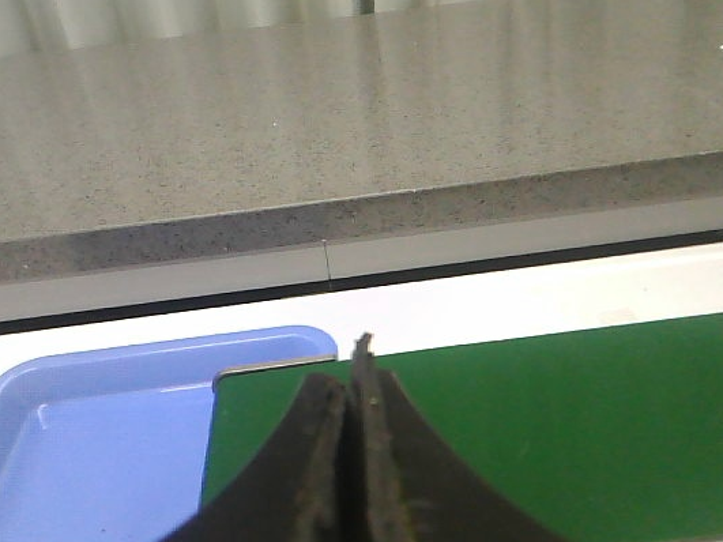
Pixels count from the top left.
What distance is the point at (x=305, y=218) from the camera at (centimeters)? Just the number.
56.3
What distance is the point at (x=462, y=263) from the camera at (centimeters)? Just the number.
61.3
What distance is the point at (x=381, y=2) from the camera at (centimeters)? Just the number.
110.4
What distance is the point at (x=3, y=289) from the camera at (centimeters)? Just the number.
58.2
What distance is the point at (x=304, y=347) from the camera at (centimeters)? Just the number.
50.7
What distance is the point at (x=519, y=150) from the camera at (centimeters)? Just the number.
59.9
